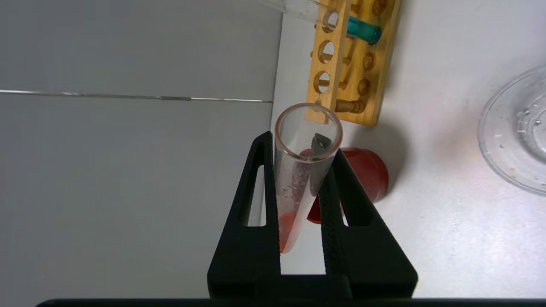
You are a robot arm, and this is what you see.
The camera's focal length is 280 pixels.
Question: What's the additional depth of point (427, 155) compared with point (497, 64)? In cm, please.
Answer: Something like 5.3 cm.

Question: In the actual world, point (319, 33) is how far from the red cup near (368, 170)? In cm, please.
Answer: Straight line: 15.3 cm.

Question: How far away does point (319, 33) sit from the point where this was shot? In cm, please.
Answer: I'd say 27.7 cm.

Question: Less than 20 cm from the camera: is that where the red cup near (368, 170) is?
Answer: no

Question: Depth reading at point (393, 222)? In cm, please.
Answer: Roughly 32.1 cm.

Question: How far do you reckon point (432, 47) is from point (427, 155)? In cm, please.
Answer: Roughly 10.8 cm.

